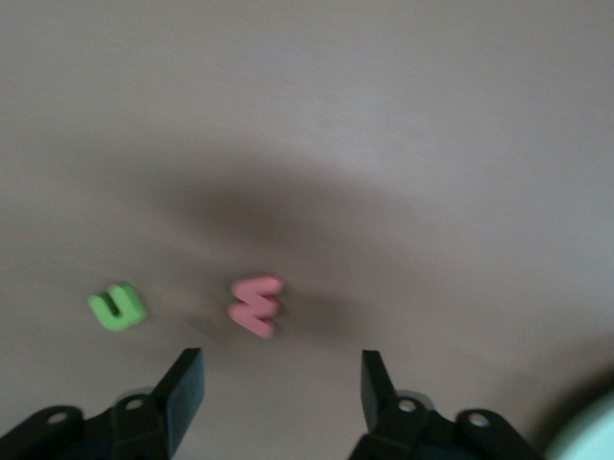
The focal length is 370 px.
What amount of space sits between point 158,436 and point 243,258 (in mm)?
125

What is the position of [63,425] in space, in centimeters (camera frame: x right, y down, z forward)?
(-6.8, 5.3, 10.1)

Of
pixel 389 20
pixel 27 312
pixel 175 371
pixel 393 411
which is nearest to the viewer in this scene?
pixel 393 411

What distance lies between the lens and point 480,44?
0.19m

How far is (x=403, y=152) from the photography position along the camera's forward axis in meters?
0.20

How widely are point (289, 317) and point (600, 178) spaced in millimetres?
189

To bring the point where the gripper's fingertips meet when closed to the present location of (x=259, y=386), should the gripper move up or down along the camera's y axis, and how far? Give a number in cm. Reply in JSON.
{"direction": "down", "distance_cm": 3.6}

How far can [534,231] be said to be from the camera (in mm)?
206

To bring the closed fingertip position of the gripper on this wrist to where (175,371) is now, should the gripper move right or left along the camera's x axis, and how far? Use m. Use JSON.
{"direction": "left", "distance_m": 0.038}

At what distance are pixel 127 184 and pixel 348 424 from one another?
195mm

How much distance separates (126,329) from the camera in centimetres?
22.2

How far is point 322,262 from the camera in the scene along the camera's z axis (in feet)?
0.69

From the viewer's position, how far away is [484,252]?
209 mm

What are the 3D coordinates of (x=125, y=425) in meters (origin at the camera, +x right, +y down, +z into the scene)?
(-0.052, 0.054, 0.103)

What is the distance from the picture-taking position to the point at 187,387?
13.5 cm

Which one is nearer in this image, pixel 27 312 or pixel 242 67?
pixel 242 67

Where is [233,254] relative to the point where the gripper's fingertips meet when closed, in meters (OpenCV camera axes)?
(-0.032, -0.047, 0.048)

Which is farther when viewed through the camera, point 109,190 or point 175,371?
point 109,190

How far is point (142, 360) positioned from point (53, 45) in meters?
0.18

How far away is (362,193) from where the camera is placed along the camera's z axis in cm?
20.4

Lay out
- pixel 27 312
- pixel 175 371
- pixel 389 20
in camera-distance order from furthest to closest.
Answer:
pixel 27 312 > pixel 389 20 > pixel 175 371

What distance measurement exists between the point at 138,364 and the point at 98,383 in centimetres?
3.0

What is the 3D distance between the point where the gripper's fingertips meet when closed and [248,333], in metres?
0.06

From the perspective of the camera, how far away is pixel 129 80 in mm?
195

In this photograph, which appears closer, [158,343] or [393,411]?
[393,411]

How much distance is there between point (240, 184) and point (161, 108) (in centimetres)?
5.7

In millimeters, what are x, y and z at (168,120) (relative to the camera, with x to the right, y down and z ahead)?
(-76, -60, 198)
